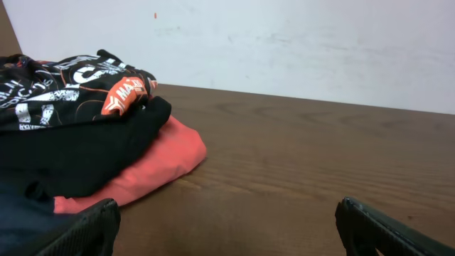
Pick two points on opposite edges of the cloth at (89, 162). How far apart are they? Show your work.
Physical span: about 6.8 cm
Edge pixels: (80, 123), (96, 191)
Span in the image = sqrt((96 - 80)^2 + (191 - 123)^2) = 70 px
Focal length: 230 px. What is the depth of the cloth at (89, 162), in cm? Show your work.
Distance = focal length * physical span / span in the image = 230 * 6.8 / 70 = 22.3 cm
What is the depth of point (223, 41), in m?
0.558
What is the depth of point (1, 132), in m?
0.224
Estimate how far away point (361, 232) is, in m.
0.080
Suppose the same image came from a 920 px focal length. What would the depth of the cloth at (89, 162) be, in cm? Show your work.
Distance = focal length * physical span / span in the image = 920 * 6.8 / 70 = 89.4 cm
